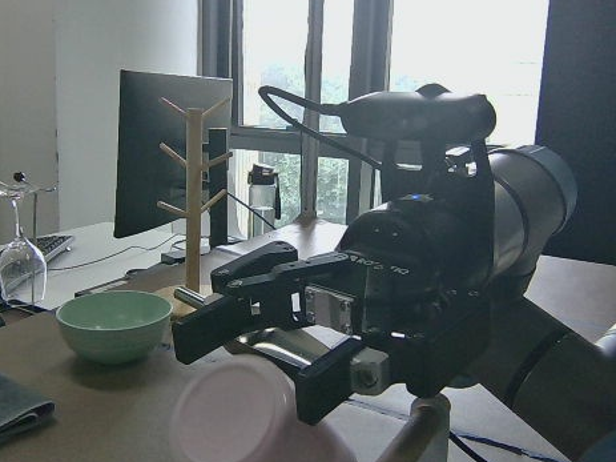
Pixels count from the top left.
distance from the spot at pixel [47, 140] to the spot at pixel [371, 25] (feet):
5.0
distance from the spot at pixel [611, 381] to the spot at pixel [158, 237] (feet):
4.8
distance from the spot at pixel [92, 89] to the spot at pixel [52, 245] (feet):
4.1
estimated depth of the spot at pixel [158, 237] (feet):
5.6
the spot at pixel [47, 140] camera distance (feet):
8.0
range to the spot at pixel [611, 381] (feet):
1.2
